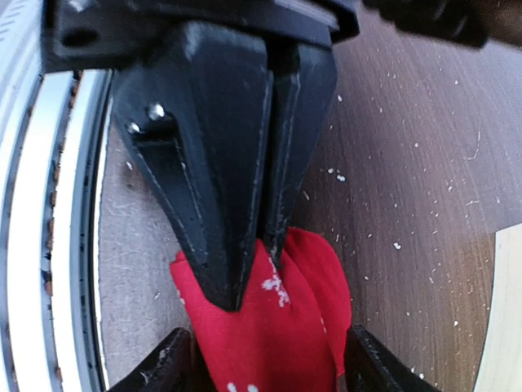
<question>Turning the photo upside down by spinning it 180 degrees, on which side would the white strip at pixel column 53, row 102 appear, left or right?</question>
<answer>right</answer>
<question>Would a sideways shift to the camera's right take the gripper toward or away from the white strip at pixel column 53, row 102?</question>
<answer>away from</answer>
